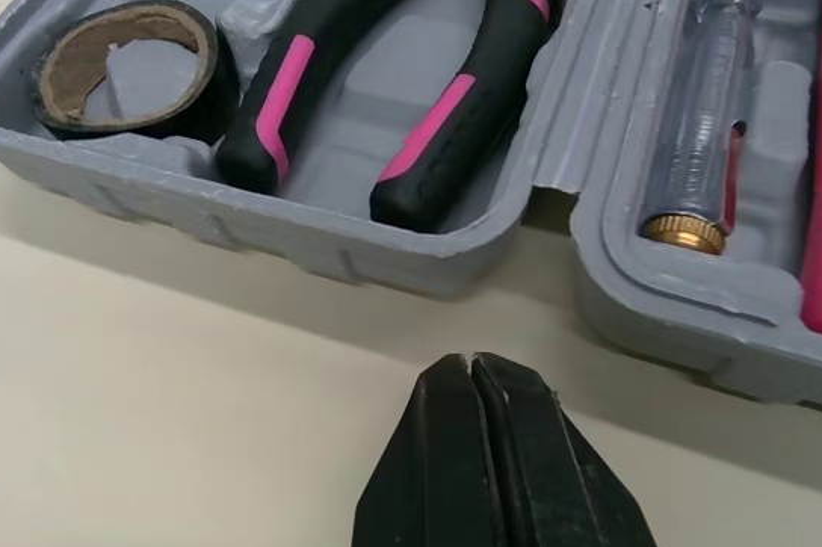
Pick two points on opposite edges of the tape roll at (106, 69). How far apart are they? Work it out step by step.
True span ≈ 4.4 cm
Endpoints: (34, 67), (237, 73)
Apparent span = √((237 - 34)² + (73 - 67)²) = 203 px
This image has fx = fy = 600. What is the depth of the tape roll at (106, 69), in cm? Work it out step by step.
Depth = focal length · true span / apparent span = 600 · 4.4 / 203 = 13.0 cm
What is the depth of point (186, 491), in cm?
9.9
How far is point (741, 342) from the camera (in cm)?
7.9
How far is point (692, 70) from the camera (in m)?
0.108
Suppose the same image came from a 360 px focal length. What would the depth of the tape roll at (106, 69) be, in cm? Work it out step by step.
Depth = focal length · true span / apparent span = 360 · 4.4 / 203 = 7.8 cm
